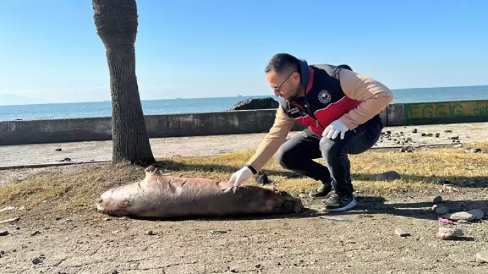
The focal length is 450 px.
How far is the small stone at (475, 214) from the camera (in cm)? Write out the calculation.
Opposite edges: (467, 212), (483, 212)
Actual size: about 13.4 cm
Size in pixels = 483 - 467 = 16 px
Depth = focal length * actual size / size in pixels = 450 * 13.4 / 16 = 376.9 cm
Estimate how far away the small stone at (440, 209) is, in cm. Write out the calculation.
Opposite edges: (432, 210), (448, 208)
Actual size: about 15.0 cm
Size in pixels = sqrt((448 - 432)^2 + (210 - 208)^2) = 16 px
Depth = focal length * actual size / size in pixels = 450 * 15.0 / 16 = 421.9 cm
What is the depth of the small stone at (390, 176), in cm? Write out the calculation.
Opposite edges: (375, 177), (401, 176)
Actual size: about 32.1 cm
Size in pixels = sqrt((401 - 375)^2 + (177 - 176)^2) = 26 px
Depth = focal length * actual size / size in pixels = 450 * 32.1 / 26 = 555.6 cm
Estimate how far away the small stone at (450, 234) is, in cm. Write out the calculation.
Opposite edges: (436, 233), (463, 234)
Actual size: about 20.0 cm
Size in pixels = sqrt((463 - 436)^2 + (234 - 233)^2) = 27 px
Depth = focal length * actual size / size in pixels = 450 * 20.0 / 27 = 333.3 cm
